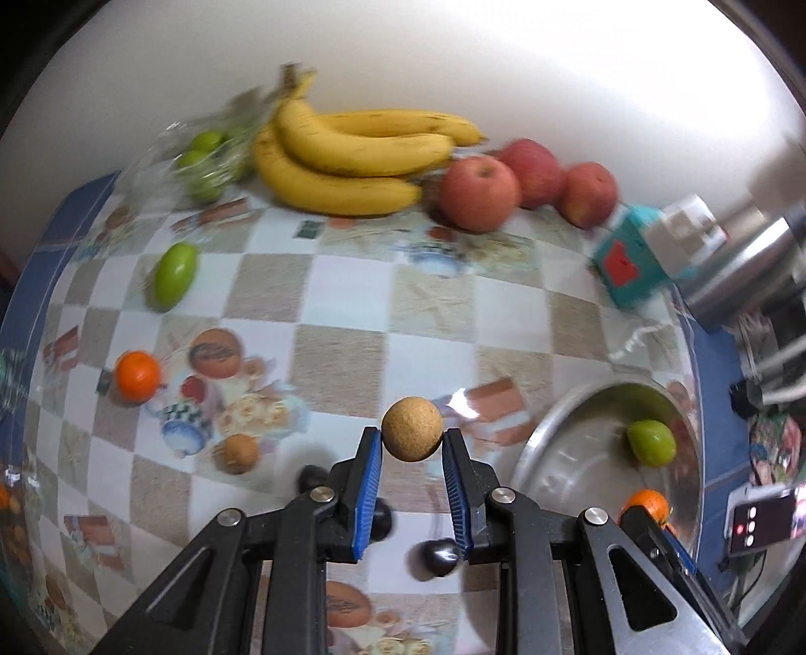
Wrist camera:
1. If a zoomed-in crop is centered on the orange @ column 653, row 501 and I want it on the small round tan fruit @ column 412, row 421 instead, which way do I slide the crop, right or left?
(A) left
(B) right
A
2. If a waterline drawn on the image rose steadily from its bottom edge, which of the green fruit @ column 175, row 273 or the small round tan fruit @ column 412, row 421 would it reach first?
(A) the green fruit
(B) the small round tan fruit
B
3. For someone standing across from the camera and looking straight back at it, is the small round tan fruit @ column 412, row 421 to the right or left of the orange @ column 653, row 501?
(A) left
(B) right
B
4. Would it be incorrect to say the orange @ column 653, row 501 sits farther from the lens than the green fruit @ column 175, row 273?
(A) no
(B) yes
B
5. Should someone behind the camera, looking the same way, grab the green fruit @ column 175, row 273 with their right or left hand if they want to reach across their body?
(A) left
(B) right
B
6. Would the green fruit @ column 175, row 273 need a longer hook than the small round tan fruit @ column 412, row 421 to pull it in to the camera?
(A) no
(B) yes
B
